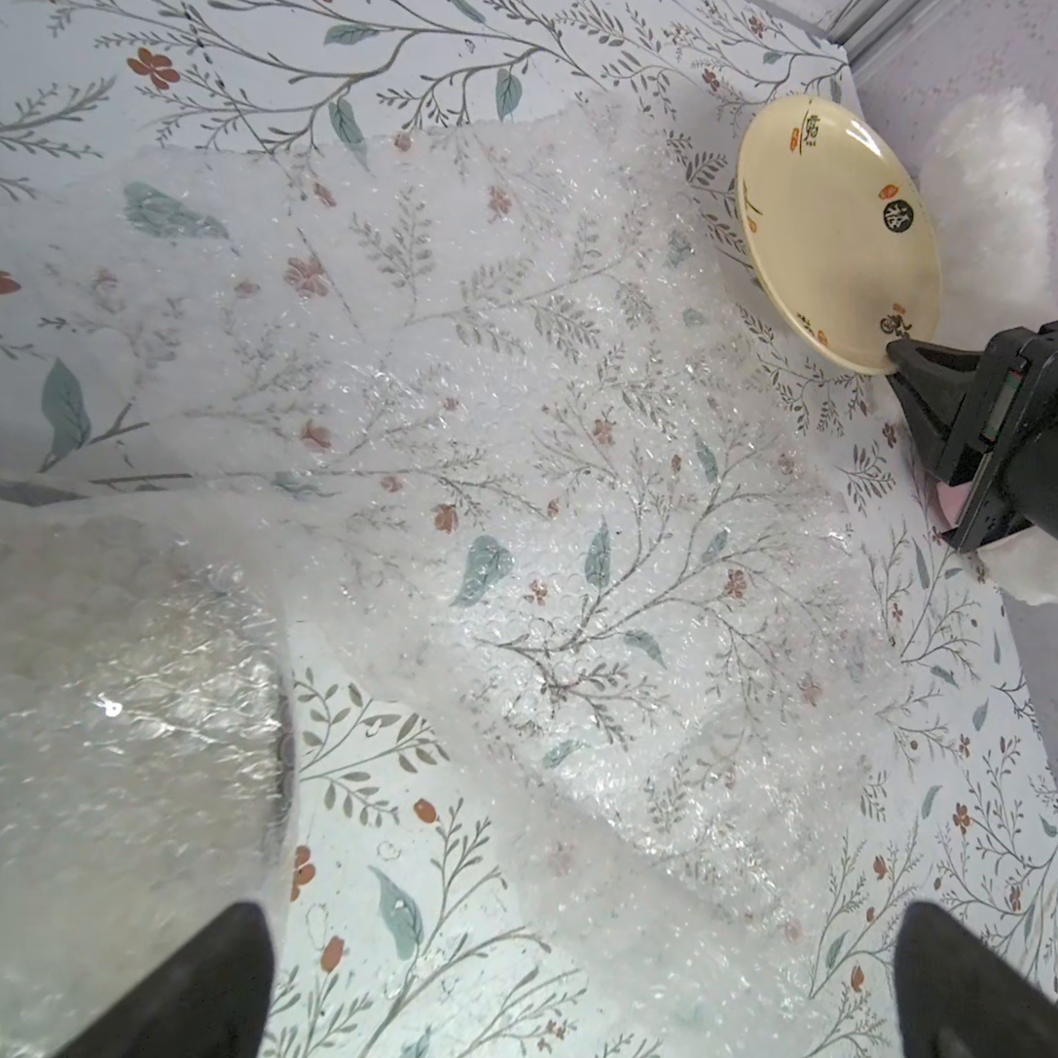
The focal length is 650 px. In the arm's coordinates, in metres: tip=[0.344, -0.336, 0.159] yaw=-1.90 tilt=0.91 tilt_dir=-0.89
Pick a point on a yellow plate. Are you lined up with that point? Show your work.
Yellow plate: pixel (835, 224)
Going straight down, the gripper lands at: (334, 836)
Gap right in the image: about 0.248 m
Gap up in the image: about 0.311 m
Image right, in the arm's axes = (cos(yaw), sin(yaw)) = (cos(-1.90), sin(-1.90)) = (-0.323, -0.946)
Image up, in the arm's axes = (-sin(yaw), cos(yaw)) = (0.946, -0.323)
Move = gap right * image right + gap up * image up = 0.248 * (-0.323, -0.946) + 0.311 * (0.946, -0.323) = (0.214, -0.335) m
New position = tip + move = (0.344, -0.336) + (0.214, -0.335) = (0.558, -0.671) m
Distance to move = sqrt(0.214^2 + (-0.335)^2) = 0.398 m
Lined up (within 0.02 m)? 0.398 >= 0.02, so no
